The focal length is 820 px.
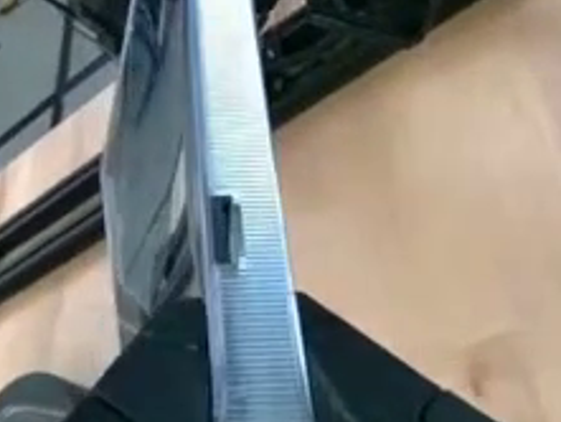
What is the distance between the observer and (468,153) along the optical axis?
45.8 centimetres

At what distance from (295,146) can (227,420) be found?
475mm

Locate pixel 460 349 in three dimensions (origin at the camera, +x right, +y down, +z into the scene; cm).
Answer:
(8.2, 6.4, 40.6)

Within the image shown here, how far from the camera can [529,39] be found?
466 mm

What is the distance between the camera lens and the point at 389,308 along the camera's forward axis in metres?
0.444

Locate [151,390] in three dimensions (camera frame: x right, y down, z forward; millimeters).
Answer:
(-12, 16, 76)

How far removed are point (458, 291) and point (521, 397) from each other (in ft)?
0.207

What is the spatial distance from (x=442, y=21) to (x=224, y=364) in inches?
18.14

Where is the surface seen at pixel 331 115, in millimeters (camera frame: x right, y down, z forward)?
(31, -62, 542)

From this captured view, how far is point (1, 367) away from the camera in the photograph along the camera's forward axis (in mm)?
664

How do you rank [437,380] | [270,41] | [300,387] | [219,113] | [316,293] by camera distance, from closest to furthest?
[300,387]
[219,113]
[437,380]
[316,293]
[270,41]

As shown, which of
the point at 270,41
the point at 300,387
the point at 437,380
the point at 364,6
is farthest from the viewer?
the point at 270,41

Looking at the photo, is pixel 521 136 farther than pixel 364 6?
Yes

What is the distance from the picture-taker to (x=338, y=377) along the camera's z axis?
8.1 centimetres

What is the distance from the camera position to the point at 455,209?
446 millimetres

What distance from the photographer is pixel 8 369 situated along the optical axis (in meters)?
0.656

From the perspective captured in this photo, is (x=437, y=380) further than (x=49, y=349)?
No

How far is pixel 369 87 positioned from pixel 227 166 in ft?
1.449

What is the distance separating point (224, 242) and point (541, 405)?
308mm

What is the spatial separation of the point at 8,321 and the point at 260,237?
650mm

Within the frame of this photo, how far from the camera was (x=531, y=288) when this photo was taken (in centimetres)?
39.8

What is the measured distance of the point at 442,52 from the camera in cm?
50.5

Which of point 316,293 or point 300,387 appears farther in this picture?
point 316,293
